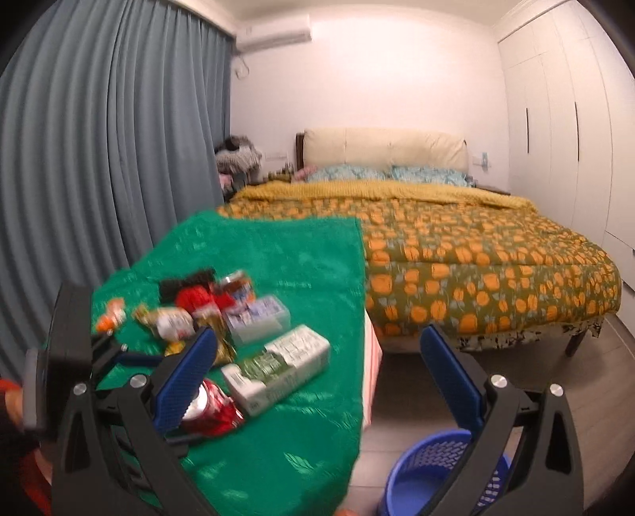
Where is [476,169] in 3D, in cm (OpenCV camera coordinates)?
(168.9, -98.3, 207.0)

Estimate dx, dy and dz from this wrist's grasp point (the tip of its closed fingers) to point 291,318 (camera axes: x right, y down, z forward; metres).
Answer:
(-0.042, 0.051, 0.247)

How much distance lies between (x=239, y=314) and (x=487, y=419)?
0.332m

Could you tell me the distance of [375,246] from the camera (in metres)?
0.620

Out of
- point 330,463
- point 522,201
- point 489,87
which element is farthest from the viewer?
point 489,87

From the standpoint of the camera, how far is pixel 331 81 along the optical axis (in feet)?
6.585

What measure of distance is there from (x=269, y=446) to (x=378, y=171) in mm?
2240

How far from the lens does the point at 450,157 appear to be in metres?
1.955

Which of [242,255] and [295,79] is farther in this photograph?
[295,79]

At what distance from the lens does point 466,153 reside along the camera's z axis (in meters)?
1.932

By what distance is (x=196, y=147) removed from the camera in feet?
5.511

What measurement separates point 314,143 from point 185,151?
1214 millimetres

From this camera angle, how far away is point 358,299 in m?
0.411

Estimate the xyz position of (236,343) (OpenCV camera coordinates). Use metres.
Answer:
(-0.113, 0.112, 0.314)

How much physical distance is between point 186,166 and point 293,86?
1.426 m

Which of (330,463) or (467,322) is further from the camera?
(467,322)

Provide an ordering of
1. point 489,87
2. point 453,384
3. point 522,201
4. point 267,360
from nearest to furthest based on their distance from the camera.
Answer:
1. point 453,384
2. point 267,360
3. point 522,201
4. point 489,87

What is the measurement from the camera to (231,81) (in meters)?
2.152

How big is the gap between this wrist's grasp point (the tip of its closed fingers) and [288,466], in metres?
0.153

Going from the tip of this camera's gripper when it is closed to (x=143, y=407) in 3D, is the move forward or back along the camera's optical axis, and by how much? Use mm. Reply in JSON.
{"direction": "back", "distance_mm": 77}

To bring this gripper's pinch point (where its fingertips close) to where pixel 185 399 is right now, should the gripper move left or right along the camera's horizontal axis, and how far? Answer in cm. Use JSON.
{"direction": "left", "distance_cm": 5.3}

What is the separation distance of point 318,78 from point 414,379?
266.1cm

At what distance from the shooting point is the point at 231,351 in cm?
29.5

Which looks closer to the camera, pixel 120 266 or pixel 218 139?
pixel 120 266

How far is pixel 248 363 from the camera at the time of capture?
23.6 cm

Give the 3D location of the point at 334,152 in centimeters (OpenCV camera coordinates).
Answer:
(16.3, -104.1, 216.5)

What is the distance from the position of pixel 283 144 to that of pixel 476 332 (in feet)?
8.259
